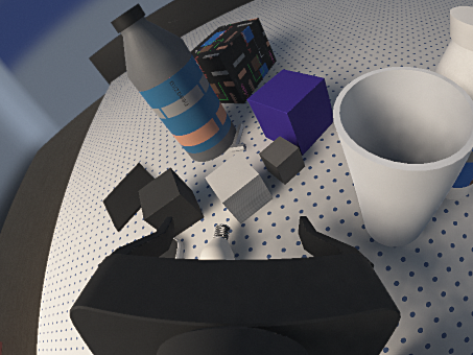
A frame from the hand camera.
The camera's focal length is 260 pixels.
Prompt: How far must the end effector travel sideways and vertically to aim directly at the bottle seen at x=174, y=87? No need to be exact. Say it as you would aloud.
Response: five centimetres to the left, nine centimetres up

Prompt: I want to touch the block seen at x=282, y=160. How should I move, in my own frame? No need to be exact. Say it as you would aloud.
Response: four centimetres to the right, three centimetres up, five centimetres forward

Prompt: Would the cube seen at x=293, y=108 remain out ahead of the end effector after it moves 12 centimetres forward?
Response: nope

